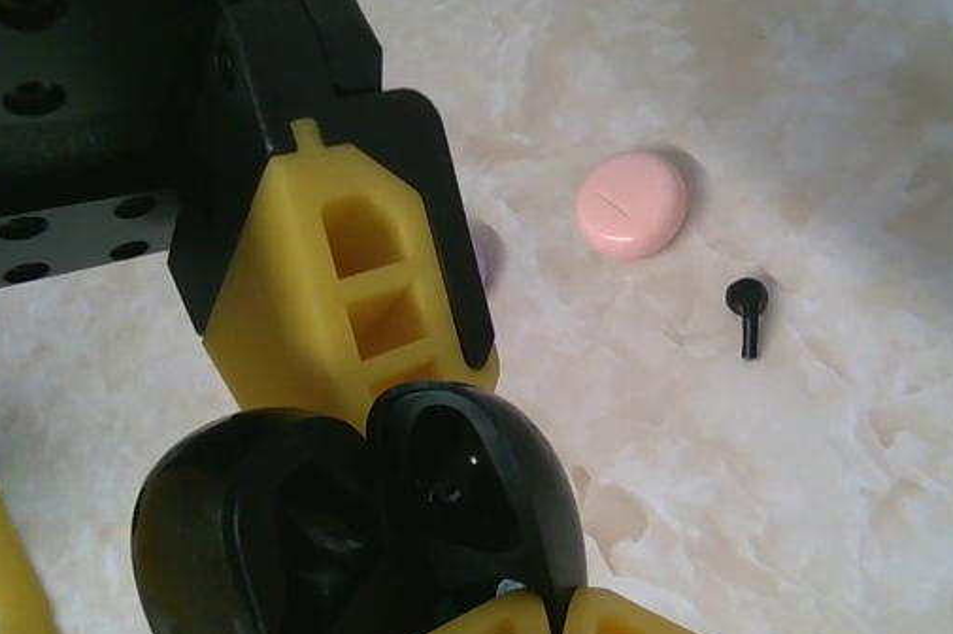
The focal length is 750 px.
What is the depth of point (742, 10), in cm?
34.7
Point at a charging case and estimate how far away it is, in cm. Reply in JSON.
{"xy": [385, 534], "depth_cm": 8.7}
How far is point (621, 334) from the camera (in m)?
0.317
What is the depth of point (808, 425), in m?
0.275
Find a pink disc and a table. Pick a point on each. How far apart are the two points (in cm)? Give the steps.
Pink disc: at (633, 200), depth ≈ 31.3 cm
Table: at (933, 117), depth ≈ 29.5 cm
Offset in the image plane ≈ 12.2 cm
Depth offset = 31.3 - 29.5 = 1.8 cm
Total distance = √(offset in the image plane² + depth offset²) = √(12.2² + 1.8²) = 12.3 cm
